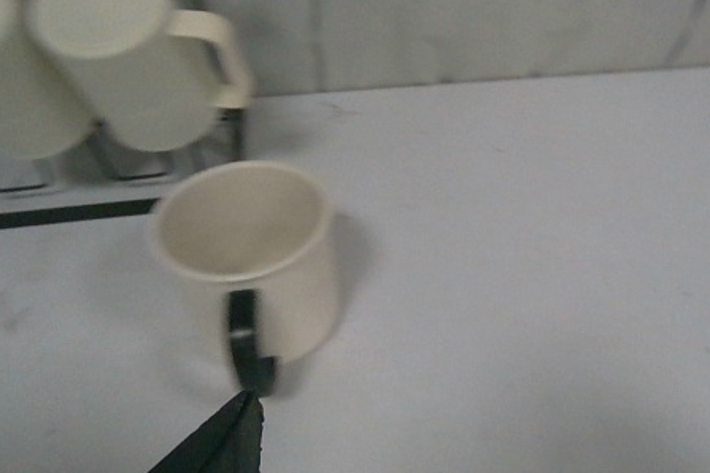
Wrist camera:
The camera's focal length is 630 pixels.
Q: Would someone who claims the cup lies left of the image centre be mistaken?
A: no
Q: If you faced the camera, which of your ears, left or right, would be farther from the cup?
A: left
